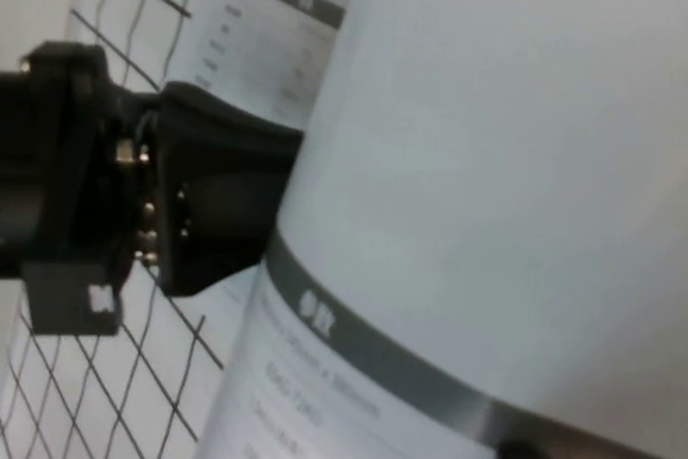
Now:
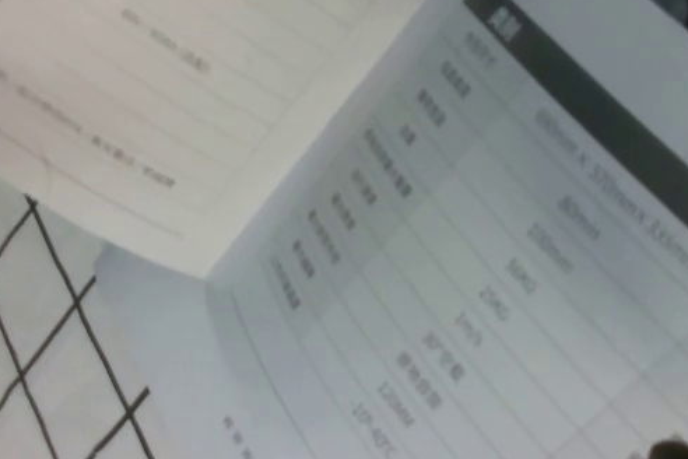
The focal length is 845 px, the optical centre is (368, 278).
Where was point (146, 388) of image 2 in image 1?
out of view
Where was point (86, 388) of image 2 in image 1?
out of view
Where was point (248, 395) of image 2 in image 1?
out of view
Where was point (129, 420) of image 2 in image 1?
out of view
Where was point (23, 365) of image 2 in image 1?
out of view
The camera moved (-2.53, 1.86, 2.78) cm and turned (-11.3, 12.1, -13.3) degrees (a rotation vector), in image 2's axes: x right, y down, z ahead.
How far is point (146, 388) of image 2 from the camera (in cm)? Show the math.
Match in image 1: out of view, so can't triangulate
Estimated depth ≈ 27.5 cm
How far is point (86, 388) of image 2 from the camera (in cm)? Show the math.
Match in image 1: out of view, so can't triangulate
Estimated depth ≈ 29.4 cm
